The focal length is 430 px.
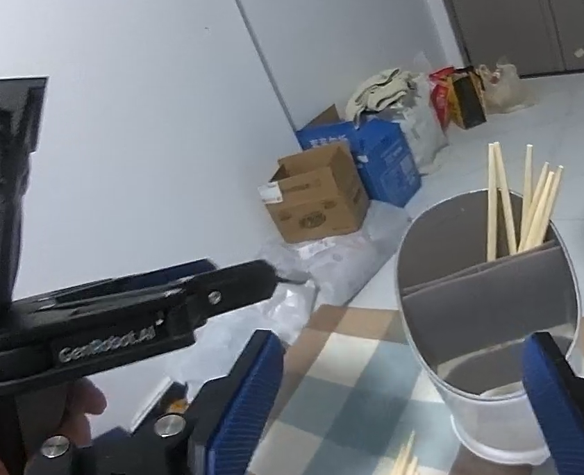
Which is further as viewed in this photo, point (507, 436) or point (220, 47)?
point (220, 47)

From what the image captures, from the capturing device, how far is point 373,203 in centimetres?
137.4

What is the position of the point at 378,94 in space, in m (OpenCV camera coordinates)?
(0.291, -0.511, 1.442)

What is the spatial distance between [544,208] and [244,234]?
1164 millimetres

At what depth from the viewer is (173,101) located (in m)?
1.164

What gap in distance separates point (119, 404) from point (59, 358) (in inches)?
43.61

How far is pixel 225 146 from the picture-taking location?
129.5 cm

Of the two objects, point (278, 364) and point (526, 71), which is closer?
point (278, 364)

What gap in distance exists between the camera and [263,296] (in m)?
0.198

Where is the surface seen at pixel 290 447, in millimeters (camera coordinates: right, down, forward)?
(-11, 201, 380)

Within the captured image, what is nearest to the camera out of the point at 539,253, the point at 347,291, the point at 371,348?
the point at 539,253

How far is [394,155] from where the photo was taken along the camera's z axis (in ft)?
4.735

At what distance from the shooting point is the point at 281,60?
1.444 m

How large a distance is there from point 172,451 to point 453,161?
5.635ft

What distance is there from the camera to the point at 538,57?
2.011 metres

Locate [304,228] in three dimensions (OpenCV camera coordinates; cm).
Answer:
(3.8, -2.6, 131.8)

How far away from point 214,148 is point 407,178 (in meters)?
0.700

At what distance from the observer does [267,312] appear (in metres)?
1.225

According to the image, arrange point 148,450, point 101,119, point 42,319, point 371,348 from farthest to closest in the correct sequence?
point 101,119
point 371,348
point 42,319
point 148,450

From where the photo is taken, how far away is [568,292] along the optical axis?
227 millimetres

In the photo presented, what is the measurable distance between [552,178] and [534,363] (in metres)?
0.160

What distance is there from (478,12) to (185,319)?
2592 millimetres

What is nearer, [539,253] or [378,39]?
[539,253]
